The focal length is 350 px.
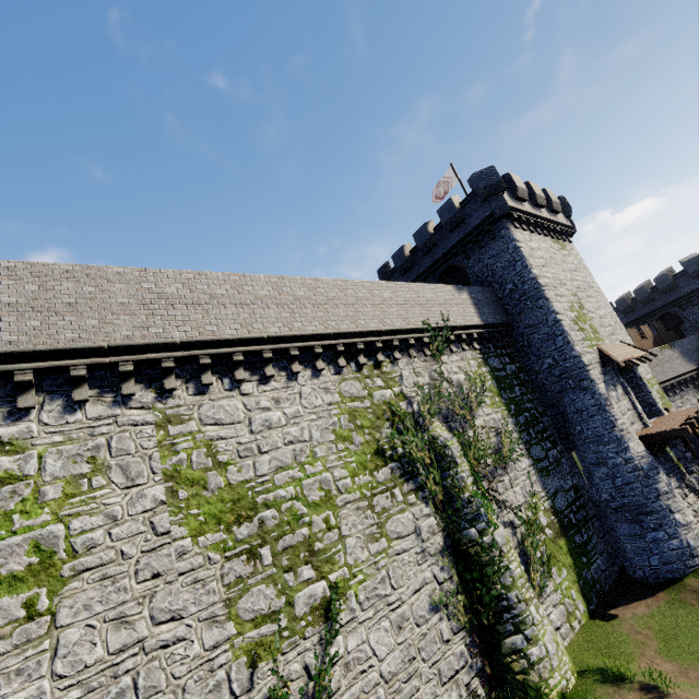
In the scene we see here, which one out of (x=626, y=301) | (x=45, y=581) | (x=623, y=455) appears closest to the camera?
(x=45, y=581)

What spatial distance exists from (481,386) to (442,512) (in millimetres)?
7226

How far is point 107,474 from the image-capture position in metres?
8.37

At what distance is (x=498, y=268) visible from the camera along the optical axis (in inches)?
856

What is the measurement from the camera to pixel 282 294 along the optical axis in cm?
1289

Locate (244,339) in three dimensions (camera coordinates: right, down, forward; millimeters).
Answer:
(-3390, -334, 11242)

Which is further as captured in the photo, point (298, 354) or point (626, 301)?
point (626, 301)

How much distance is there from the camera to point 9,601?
22.2 feet

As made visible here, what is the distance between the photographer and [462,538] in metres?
12.7

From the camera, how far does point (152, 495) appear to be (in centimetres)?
866

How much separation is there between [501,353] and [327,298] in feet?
38.7

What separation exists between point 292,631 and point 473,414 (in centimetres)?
1134

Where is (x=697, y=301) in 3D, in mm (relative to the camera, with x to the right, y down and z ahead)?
(32939, -4499, 33094)

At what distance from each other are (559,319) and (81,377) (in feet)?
70.0

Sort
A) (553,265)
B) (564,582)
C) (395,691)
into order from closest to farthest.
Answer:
1. (395,691)
2. (564,582)
3. (553,265)

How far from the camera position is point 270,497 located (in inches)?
398

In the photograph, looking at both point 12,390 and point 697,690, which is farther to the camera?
point 697,690

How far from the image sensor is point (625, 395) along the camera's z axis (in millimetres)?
19516

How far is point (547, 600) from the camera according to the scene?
1407cm

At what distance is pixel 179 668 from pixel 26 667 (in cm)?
276

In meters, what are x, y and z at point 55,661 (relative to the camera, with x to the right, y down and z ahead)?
(-5.68, 6.02, 6.74)

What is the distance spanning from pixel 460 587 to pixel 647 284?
3979cm
